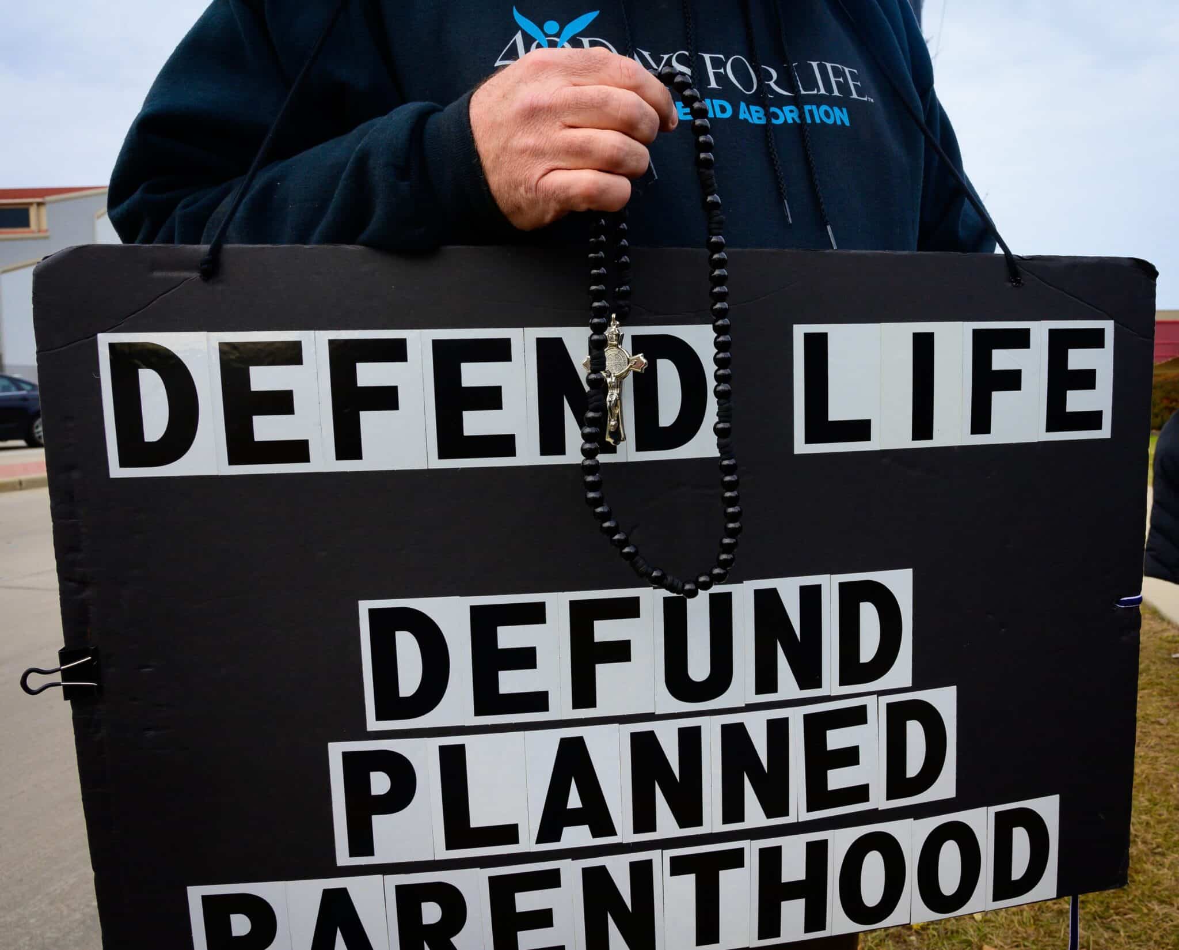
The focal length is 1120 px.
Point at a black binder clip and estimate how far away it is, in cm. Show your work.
Pixel: (71, 675)
Endpoints: (20, 685), (97, 669)
Size in the image = √((97 - 20)² + (685 - 669)²) = 79 px
Real size ≈ 5.2 cm
Distance = focal length × real size / size in the image = 1120 × 5.2 / 79 = 73.7 cm
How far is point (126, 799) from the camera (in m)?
0.77
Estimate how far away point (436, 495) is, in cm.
76.2
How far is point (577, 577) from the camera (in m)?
0.78
